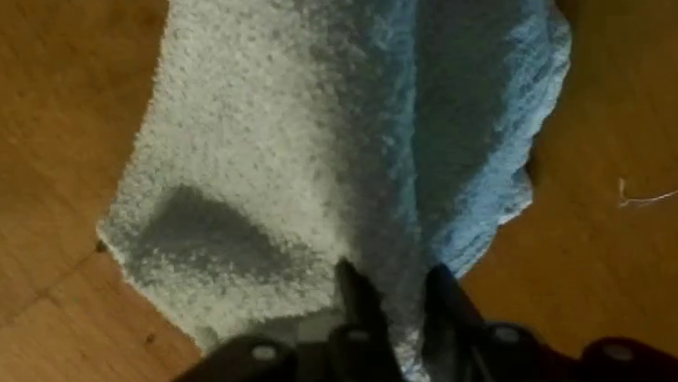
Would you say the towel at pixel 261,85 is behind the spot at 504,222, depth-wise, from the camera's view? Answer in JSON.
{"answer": false}
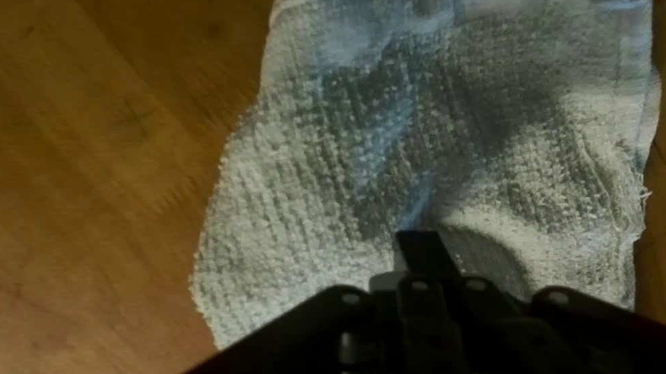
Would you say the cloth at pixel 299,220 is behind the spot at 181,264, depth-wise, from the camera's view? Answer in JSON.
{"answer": false}
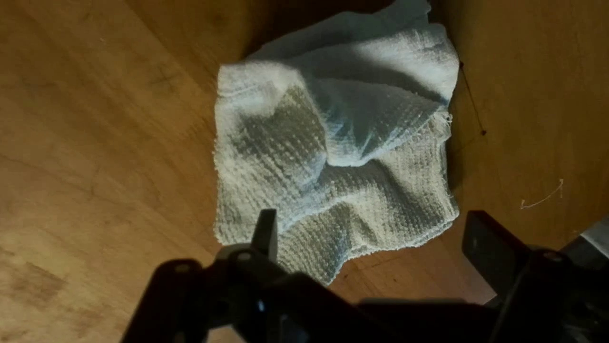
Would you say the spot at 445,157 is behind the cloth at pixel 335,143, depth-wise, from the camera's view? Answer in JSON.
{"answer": true}
